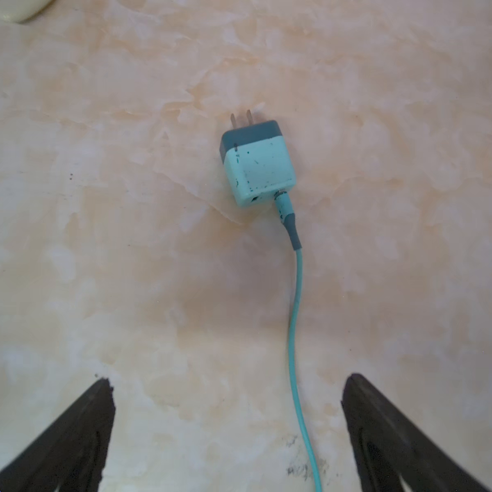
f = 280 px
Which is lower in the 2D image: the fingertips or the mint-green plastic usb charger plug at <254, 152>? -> The fingertips.
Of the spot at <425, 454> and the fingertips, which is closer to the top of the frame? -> The fingertips.
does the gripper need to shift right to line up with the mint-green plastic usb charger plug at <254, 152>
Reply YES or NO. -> YES.
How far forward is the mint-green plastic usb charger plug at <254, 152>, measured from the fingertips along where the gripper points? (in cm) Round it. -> 12 cm.
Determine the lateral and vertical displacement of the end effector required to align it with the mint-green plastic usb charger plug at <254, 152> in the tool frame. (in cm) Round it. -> Right 2 cm, then up 5 cm.
